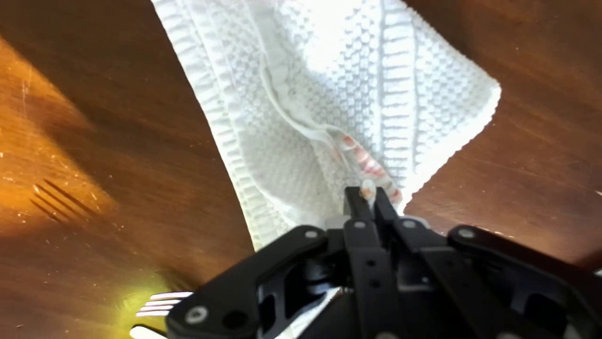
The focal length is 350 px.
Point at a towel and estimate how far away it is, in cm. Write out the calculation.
Location: (291, 155)
Edges: (212, 133), (441, 37)
Span in the image = √((441 − 212)² + (133 − 37)²) = 248 px
Actual span ≈ 12.1 cm
Depth = focal length × actual span ÷ span in the image = 350 × 12.1 ÷ 248 = 17.1 cm
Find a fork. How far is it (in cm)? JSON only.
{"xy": [162, 302], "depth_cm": 23.4}
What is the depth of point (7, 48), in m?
0.164
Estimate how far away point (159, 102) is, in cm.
18.1
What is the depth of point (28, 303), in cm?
23.1
